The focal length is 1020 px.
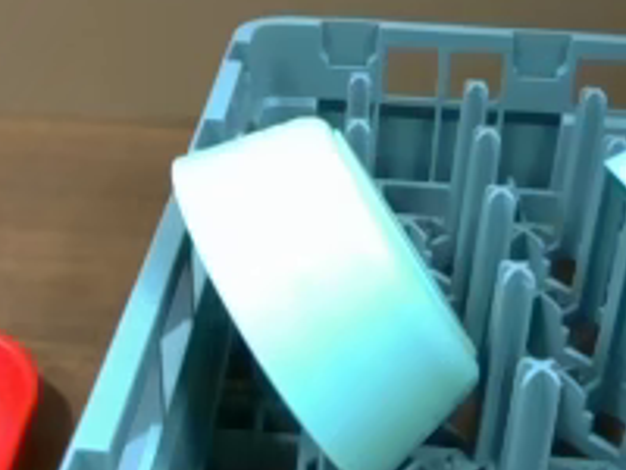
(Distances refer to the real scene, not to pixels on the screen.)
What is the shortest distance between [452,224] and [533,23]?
0.174 metres

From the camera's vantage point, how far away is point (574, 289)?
453mm

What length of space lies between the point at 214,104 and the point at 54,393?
0.131 meters

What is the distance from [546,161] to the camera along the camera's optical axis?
526 millimetres

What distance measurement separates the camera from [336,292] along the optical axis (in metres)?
0.281

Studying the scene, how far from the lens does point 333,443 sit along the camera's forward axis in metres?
0.280

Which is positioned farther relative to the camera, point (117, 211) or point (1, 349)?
point (117, 211)

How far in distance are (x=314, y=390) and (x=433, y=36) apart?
0.894 ft

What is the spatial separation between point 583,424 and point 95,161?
325 mm

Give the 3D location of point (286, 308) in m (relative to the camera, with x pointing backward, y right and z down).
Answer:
(-0.279, -0.007, 0.020)

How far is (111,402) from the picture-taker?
24.7 cm

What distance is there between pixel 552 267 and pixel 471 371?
0.670ft

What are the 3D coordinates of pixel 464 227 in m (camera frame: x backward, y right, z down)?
(-0.459, 0.068, -0.004)

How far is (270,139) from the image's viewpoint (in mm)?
309

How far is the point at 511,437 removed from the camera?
0.958 ft

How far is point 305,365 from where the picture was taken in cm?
27.5

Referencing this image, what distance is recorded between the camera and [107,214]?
0.530 m

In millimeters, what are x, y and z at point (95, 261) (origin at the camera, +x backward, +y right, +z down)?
(-490, -105, 12)

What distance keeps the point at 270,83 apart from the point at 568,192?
153 mm
